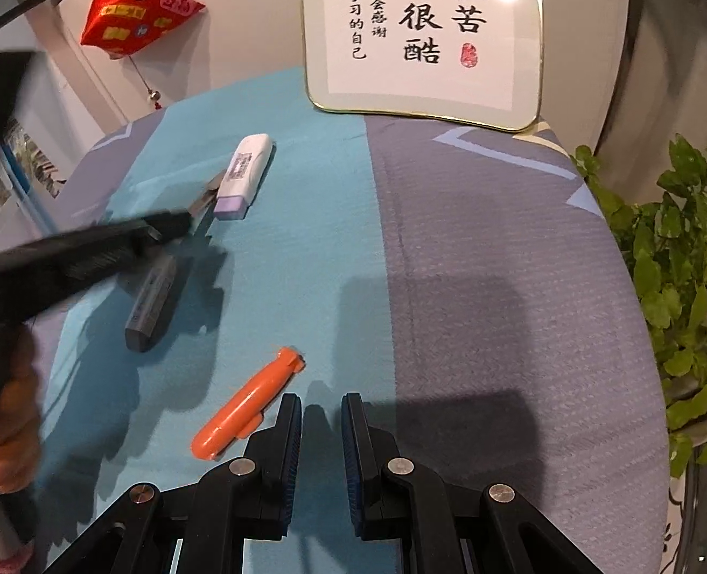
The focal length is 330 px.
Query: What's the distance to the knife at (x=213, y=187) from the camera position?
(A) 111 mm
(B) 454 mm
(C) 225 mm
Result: C
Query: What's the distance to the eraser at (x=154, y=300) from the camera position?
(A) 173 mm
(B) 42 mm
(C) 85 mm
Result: A
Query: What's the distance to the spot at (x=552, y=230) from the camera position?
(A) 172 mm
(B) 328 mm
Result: A
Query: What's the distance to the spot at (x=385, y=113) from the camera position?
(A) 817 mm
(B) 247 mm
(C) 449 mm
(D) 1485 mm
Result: B
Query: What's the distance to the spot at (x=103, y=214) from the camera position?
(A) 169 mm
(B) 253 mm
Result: B
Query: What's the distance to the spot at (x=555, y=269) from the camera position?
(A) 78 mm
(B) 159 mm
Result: B
